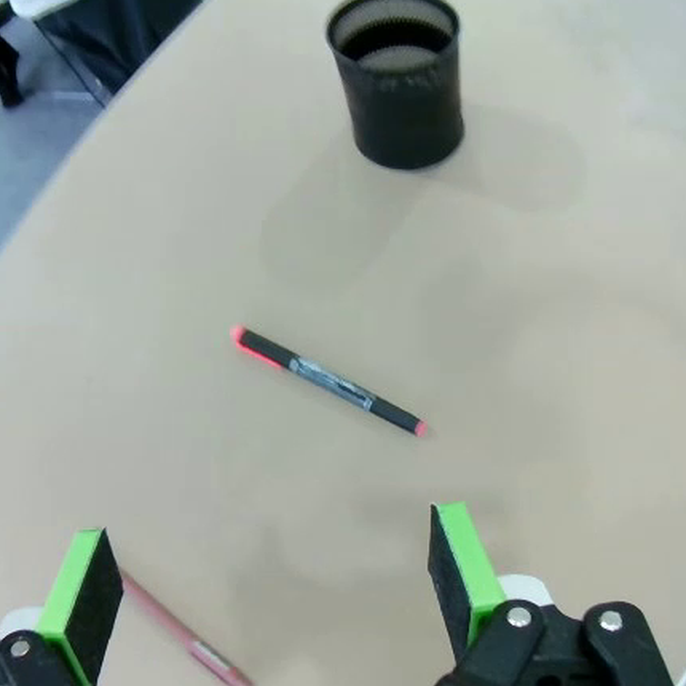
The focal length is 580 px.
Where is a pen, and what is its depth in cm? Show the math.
Pixel: (252, 343)
Endpoints: (232, 333), (425, 429)
Size in pixels = sqrt((425 - 232)^2 + (429 - 333)^2) = 216 px
Actual size ≈ 13.7 cm
Depth = focal length * actual size / size in pixels = 580 * 13.7 / 216 = 36.8 cm
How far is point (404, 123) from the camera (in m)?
0.337
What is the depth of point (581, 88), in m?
0.362
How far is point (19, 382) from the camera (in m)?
0.430
